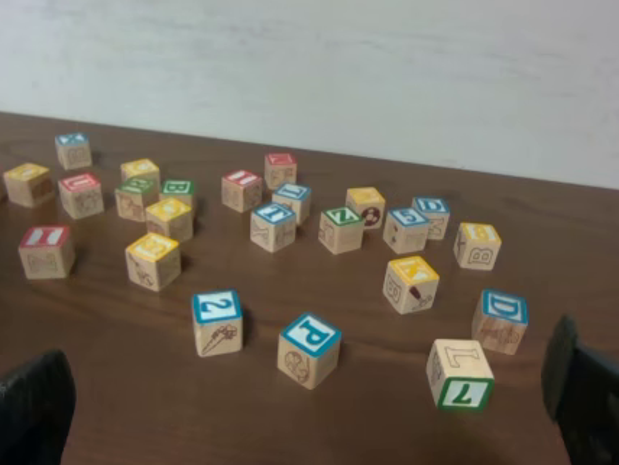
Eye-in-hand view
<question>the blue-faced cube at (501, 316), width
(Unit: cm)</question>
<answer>3.4 centimetres.</answer>
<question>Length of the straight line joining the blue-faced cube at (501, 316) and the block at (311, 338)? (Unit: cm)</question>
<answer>13.6 centimetres.</answer>
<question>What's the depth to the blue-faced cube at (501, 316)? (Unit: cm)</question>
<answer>32.5 centimetres.</answer>
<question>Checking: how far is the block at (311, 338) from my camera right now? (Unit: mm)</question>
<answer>293 millimetres.</answer>
